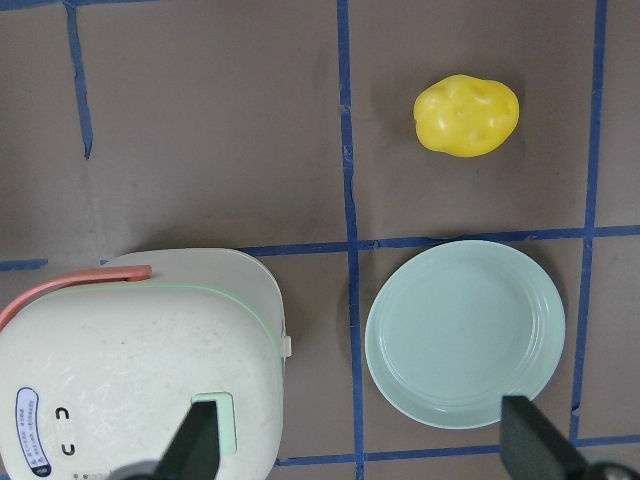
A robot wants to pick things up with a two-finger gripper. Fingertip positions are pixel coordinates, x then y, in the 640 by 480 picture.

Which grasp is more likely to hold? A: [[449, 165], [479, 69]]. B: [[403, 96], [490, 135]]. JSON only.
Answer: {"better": "A", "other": "finger_hits_object"}

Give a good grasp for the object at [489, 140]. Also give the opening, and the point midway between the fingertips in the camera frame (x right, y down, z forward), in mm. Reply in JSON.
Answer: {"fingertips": [[451, 167], [470, 67]], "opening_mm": 90, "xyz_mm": [124, -109, 425]}

